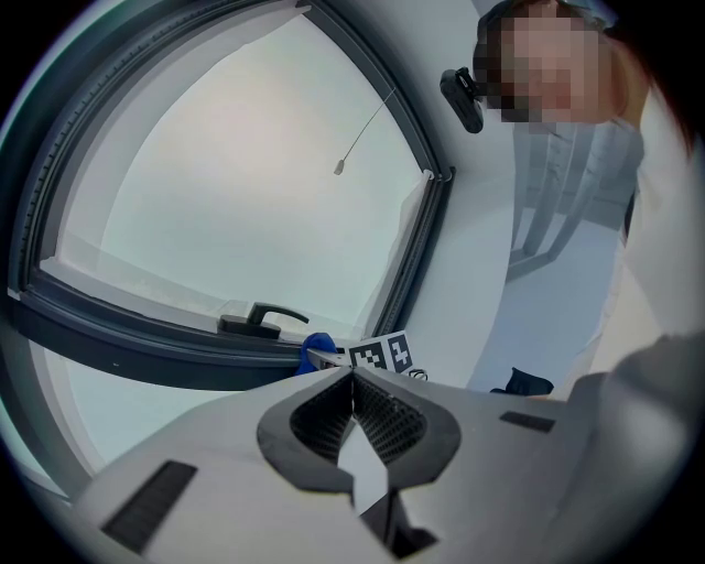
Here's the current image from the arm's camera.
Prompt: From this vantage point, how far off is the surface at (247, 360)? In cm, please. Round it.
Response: 23 centimeters

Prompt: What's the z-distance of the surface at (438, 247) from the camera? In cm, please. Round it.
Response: 56 centimeters

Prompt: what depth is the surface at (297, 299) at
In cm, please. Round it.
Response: 36 centimeters

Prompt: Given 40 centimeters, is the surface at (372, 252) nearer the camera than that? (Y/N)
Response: N

